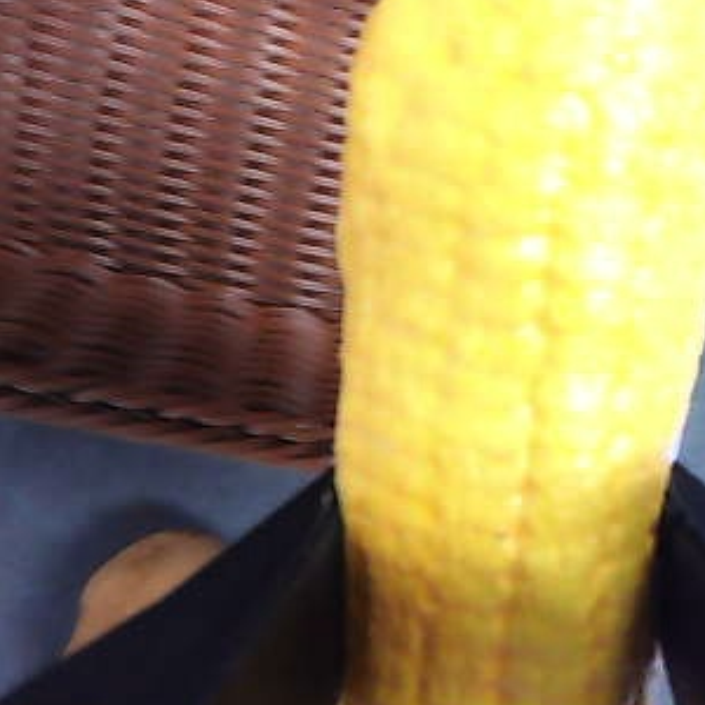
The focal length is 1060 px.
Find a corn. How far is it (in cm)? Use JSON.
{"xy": [536, 327], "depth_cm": 9.8}
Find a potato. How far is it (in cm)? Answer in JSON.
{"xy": [137, 583], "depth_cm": 33.0}
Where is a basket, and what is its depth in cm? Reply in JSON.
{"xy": [64, 69], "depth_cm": 36.1}
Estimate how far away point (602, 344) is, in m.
0.099
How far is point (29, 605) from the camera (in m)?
0.383
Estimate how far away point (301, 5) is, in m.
0.366
